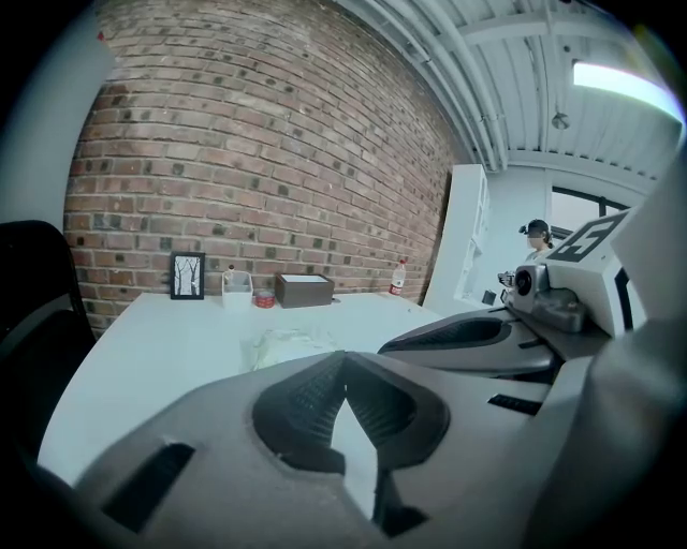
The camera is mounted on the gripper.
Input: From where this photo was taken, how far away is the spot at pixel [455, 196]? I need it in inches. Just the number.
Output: 44.7
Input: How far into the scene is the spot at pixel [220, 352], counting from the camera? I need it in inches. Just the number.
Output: 10.7
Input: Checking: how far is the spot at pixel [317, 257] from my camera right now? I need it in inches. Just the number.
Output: 27.1
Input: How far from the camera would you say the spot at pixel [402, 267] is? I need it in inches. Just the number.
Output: 32.4
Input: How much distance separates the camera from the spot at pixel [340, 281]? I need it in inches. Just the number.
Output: 31.6
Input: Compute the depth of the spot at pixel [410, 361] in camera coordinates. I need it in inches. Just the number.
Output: 3.4
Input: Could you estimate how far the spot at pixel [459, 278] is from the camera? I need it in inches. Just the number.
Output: 43.8
